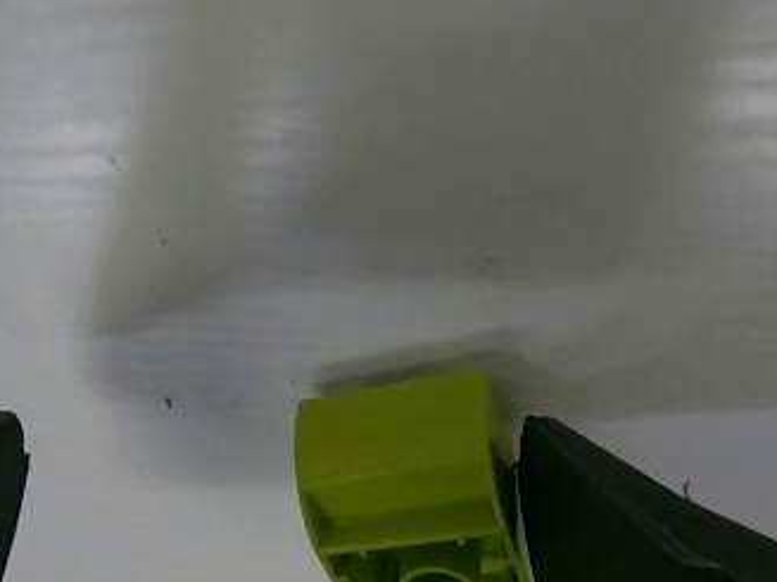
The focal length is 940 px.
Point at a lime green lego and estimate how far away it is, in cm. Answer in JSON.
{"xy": [407, 488], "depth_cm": 13.8}
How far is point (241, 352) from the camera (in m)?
0.157
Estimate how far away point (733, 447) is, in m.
0.149
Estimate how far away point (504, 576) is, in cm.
15.3
